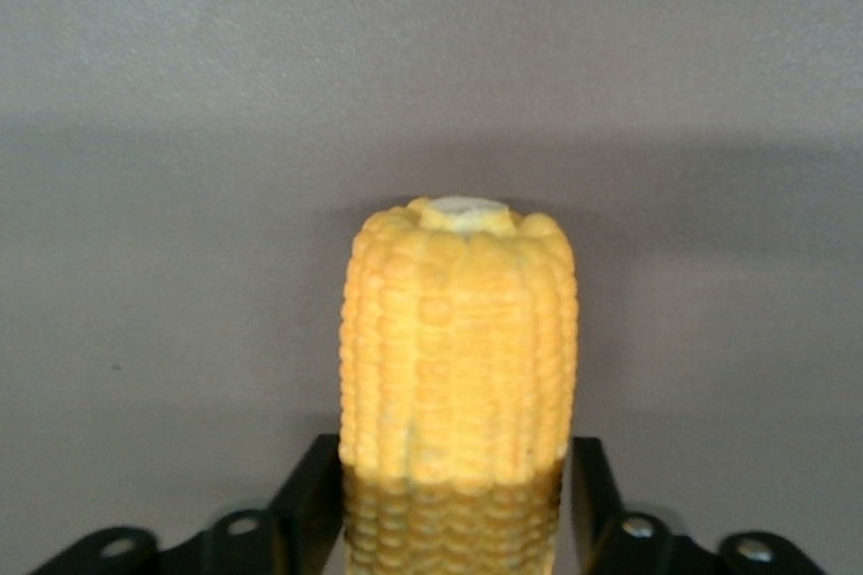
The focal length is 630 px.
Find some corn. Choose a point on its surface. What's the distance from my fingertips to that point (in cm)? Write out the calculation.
Where the fingertips would meet: pixel (463, 468), depth ≈ 16.4 cm
Corn: pixel (459, 310), depth ≈ 11.4 cm
Ahead = object depth - fingertip depth = 11.4 - 16.4 = -5.0 cm
Right of the fingertips ≈ 0.3 cm
Down from the fingertips ≈ -4.7 cm
Straight-line distance = sqrt(ahead^2 + right^2 + down^2) = sqrt((-5.0)^2 + 0.3^2 + (-4.7)^2) = 6.9 cm
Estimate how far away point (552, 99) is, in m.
0.152
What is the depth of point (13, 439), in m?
0.169
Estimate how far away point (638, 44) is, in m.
0.149
